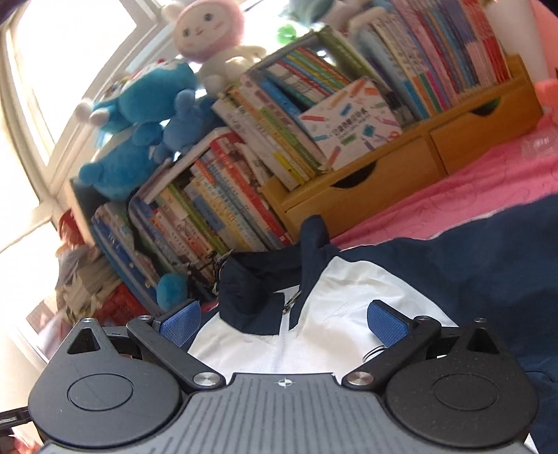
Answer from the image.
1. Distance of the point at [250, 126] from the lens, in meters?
Estimated at 0.402 meters.
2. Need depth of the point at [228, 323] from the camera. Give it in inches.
Looks like 12.0 inches.
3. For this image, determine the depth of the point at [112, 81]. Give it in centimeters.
About 40.4 centimeters.
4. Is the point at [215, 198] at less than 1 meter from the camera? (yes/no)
yes
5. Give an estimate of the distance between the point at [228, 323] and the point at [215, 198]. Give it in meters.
I get 0.218 meters.
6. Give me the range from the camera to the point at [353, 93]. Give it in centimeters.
Around 30.2 centimeters.
